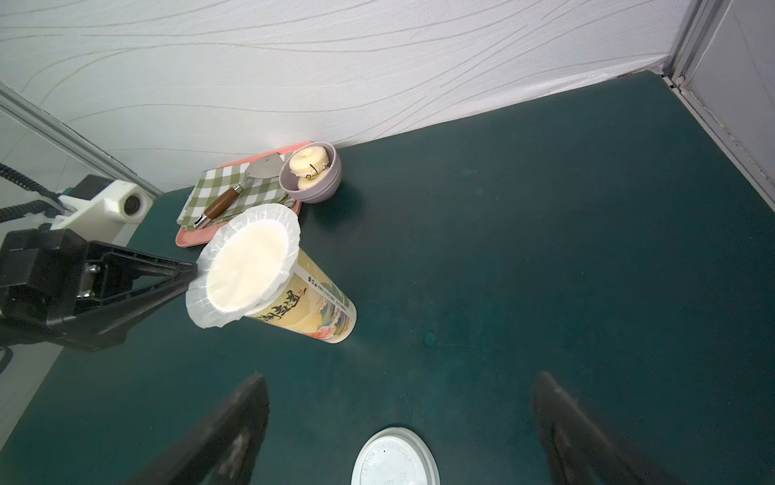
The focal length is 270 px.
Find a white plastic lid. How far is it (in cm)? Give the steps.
Pixel: (396, 460)
Edges: (358, 456), (432, 456)
Span in the image = 432 − 358 = 74 px
True span ≈ 7.9 cm
Depth = focal length × true span / span in the image = 270 × 7.9 / 74 = 28.8 cm
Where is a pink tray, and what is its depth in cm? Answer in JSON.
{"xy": [197, 236], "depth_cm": 59.6}
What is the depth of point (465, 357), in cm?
31.8
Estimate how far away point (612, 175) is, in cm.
38.3
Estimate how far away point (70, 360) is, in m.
0.521
